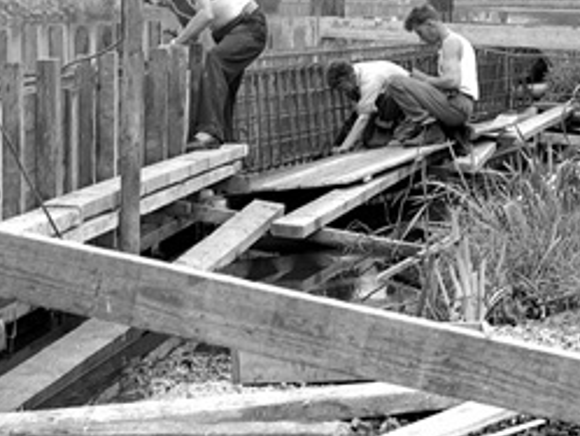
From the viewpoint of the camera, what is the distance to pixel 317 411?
6605 mm

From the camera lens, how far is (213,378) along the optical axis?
8628 millimetres

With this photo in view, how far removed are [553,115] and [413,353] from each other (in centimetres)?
1390

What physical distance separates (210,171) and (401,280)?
6.14 feet

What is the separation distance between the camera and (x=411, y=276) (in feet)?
38.1

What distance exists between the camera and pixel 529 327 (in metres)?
8.89

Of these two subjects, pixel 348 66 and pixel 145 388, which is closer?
pixel 145 388

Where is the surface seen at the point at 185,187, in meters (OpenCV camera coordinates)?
(-0.77, -0.22, 11.93)

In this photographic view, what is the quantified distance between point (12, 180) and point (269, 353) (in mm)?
5635

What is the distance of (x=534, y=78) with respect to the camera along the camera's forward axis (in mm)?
22519

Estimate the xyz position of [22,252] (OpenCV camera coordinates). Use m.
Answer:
(-0.64, 0.08, 3.86)

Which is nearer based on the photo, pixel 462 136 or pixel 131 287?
pixel 131 287

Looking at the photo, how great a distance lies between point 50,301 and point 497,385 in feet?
3.82

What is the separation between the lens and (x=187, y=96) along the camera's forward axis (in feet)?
41.4

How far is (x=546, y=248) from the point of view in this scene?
9813 mm

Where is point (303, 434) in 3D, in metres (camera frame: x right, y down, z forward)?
(0.05, 0.82, 6.24)

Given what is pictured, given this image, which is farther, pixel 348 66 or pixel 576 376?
pixel 348 66

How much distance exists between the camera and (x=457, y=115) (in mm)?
14895

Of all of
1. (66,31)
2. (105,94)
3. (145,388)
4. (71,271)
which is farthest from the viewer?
(66,31)

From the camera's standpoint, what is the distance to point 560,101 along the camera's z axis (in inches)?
823

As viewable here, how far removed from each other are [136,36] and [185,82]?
3757 mm

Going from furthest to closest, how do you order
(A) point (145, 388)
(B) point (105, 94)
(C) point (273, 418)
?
(B) point (105, 94) > (A) point (145, 388) > (C) point (273, 418)

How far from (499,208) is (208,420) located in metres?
4.58
